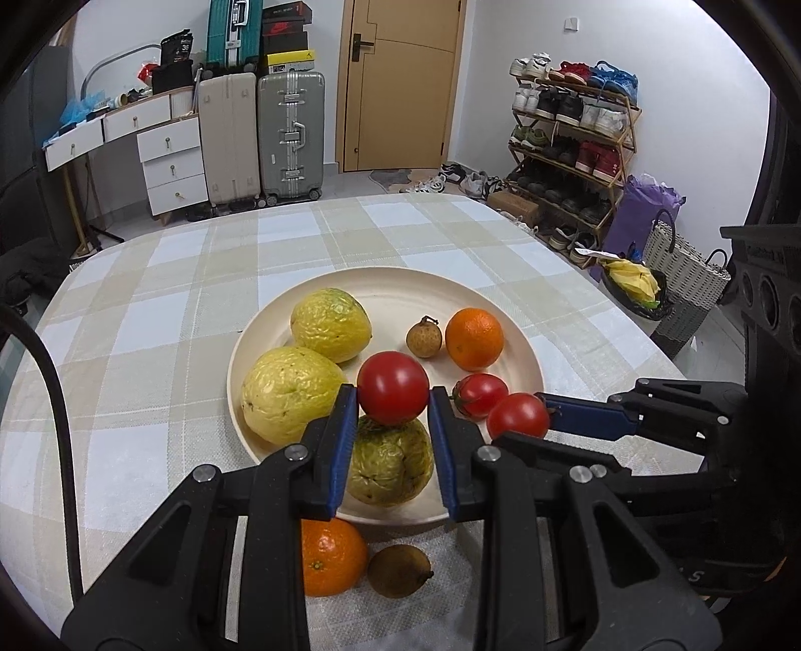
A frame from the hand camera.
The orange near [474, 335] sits 221 millimetres from the camera.
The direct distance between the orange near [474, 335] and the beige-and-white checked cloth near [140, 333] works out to 326 millimetres.
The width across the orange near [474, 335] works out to 48 millimetres.
